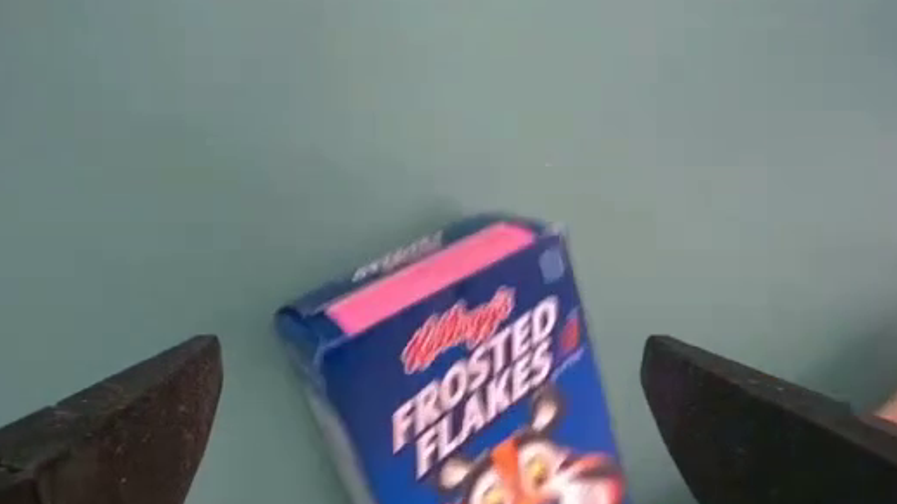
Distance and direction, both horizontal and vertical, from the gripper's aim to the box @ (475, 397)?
right: 0.012 metres, down: 0.022 metres
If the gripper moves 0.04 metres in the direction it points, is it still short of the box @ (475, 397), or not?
no
